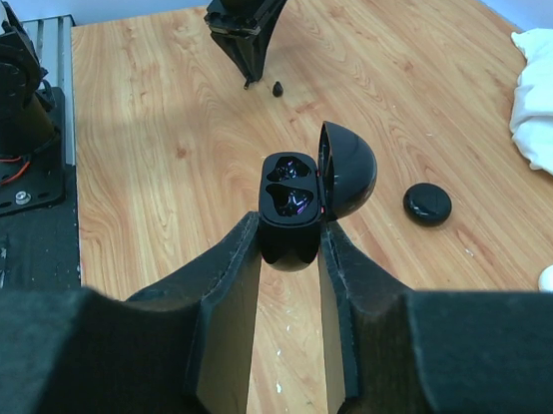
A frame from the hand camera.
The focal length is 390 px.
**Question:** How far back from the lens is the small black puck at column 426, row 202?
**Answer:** 39.5cm

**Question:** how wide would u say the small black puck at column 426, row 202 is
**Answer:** 4.7cm

